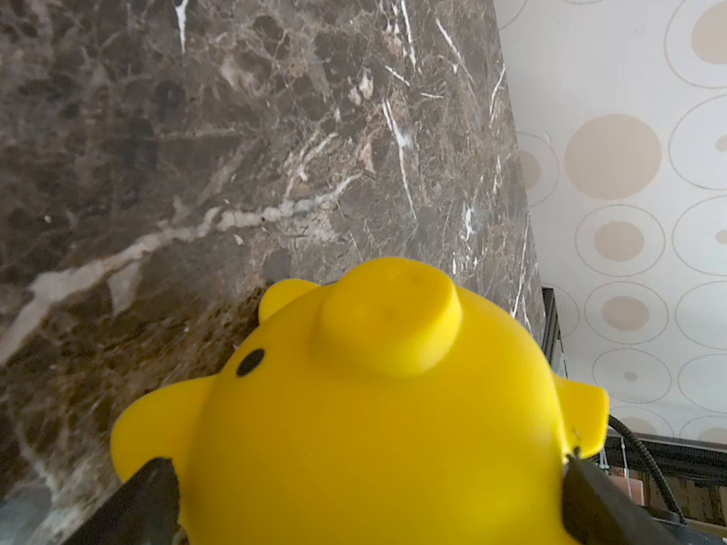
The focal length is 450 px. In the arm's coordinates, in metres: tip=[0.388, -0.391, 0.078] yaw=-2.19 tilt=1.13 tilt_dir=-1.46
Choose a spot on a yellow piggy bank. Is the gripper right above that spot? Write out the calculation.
Yellow piggy bank: at (370, 446)
Where the gripper would land: (367, 481)
Error right in the image ≈ -0.015 m
Error up in the image ≈ 0.010 m
Image right, in the arm's axes = (cos(yaw), sin(yaw)) = (cos(-2.19), sin(-2.19)) = (-0.580, -0.814)
Image up, in the arm's axes = (-sin(yaw), cos(yaw)) = (0.814, -0.580)
Move = error right · image right + error up · image up = -0.015 · (-0.580, -0.814) + 0.010 · (0.814, -0.580) = (0.017, 0.006) m
New position = tip + move = (0.388, -0.391) + (0.017, 0.006) = (0.405, -0.385) m
Length of the move = √(0.017² + 0.006²) = 0.018 m
Lined up (within 0.02 m)? 0.018 < 0.02, so yes
